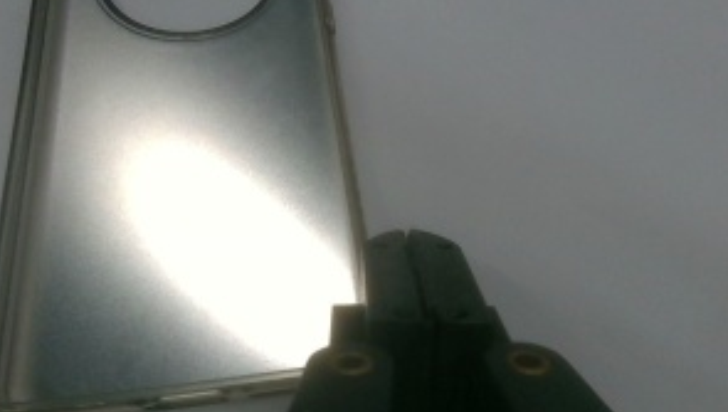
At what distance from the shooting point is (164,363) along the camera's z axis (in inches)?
4.32

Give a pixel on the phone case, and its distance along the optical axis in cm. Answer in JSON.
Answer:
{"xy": [166, 188], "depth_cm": 13.1}

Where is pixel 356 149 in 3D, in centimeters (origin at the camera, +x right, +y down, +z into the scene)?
(-0.2, -1.5, 14.2)

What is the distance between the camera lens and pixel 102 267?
4.70 inches

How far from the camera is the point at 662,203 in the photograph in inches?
5.58

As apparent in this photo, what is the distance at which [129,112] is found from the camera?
0.14m

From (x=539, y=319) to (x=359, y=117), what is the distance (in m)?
0.07

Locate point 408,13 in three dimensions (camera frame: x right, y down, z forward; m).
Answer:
(0.014, -0.060, 0.171)

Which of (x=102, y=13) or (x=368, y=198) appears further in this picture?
(x=102, y=13)

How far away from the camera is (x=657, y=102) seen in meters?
0.16

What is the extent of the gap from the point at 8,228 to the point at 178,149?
43mm

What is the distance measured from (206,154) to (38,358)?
2.36 inches

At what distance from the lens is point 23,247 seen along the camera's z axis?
0.12 m

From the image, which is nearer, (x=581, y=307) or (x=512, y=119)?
(x=581, y=307)

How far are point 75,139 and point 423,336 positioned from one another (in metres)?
0.11

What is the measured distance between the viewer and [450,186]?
139 mm

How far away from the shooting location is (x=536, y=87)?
0.16m
